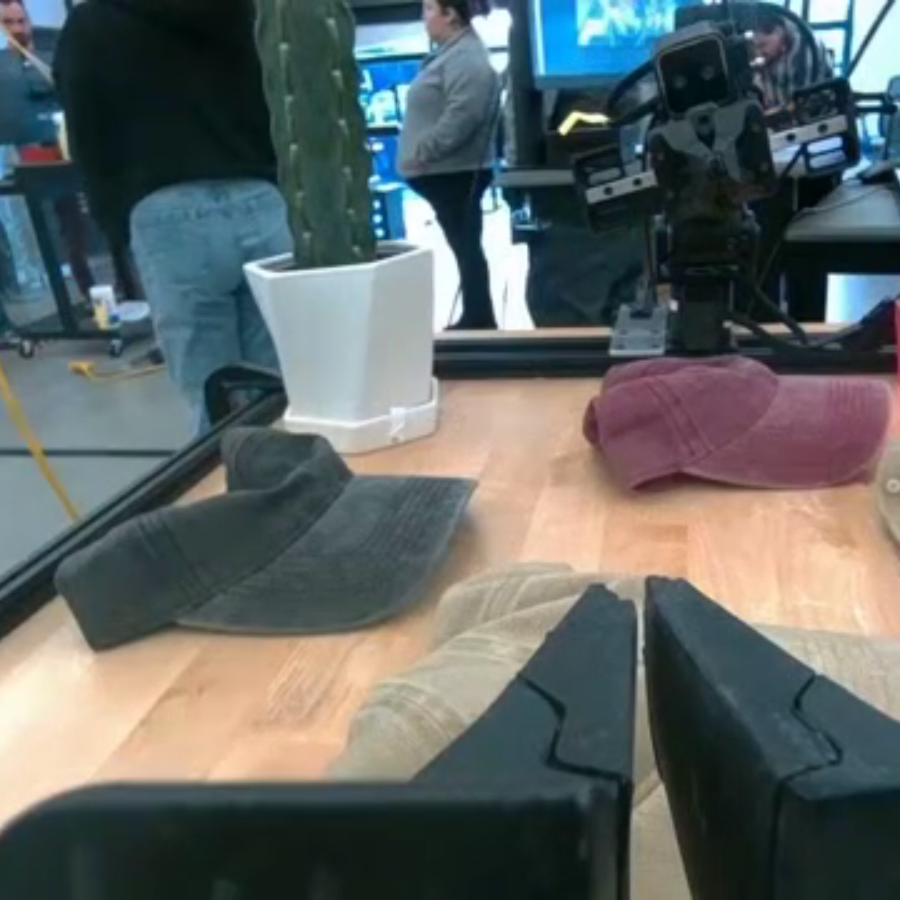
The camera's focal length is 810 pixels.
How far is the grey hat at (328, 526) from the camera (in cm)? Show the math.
Physical size ≈ 18.7 cm
Edge pixels: (93, 544), (459, 517)
Apparent size = √((459 − 93)² + (544 − 517)²) = 367 px
Distance = focal length × physical size ÷ apparent size = 810 × 18.7 ÷ 367 = 41.3 cm
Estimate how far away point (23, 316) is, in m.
4.951
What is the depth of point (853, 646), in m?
0.312
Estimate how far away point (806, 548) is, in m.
0.459
